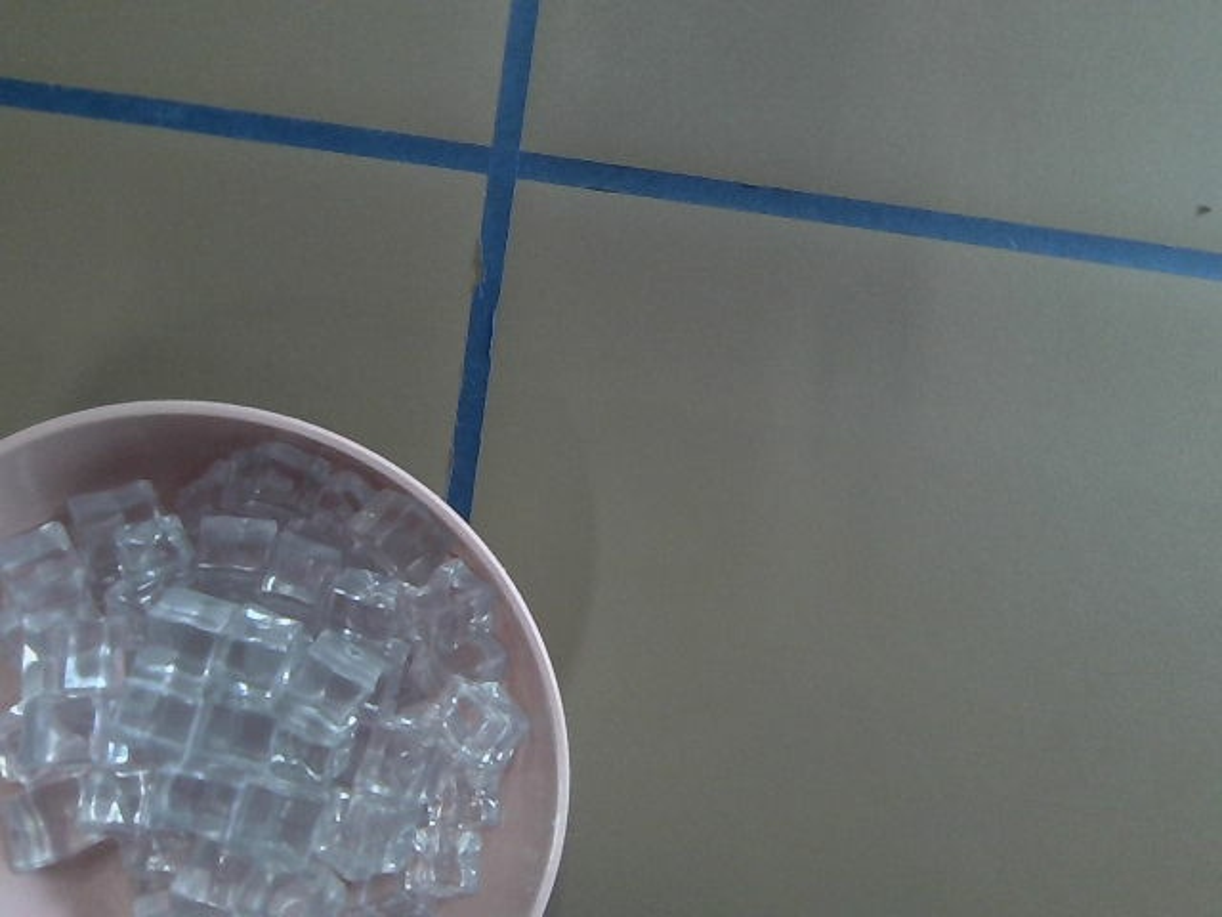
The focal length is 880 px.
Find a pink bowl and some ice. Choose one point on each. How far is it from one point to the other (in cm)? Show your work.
Pink bowl: at (159, 440), depth ≈ 25.7 cm
Ice: at (44, 835), depth ≈ 27.9 cm
Gap in the image plane ≈ 13.4 cm
Depth gap = 27.9 - 25.7 = 2.2 cm
Distance = √(gap in the image plane² + depth gap²) = √(13.4² + 2.2²) = 13.6 cm
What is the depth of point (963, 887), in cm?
34.5
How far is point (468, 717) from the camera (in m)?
0.28
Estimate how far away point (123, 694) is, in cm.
26.8
